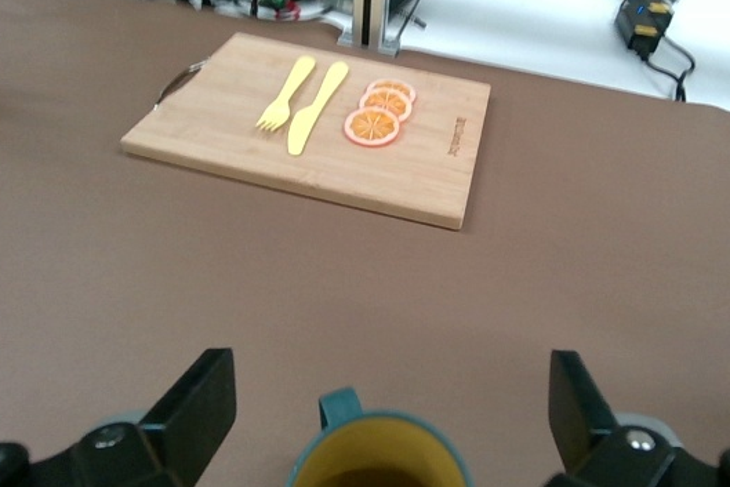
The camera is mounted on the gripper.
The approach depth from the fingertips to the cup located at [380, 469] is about 3.3 inches.
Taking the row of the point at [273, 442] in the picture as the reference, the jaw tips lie above it.
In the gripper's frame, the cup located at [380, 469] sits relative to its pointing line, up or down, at 3.4 inches down.
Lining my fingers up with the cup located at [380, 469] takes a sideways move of 0.5 inches to the left.
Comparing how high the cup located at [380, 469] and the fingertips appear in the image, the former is lower.
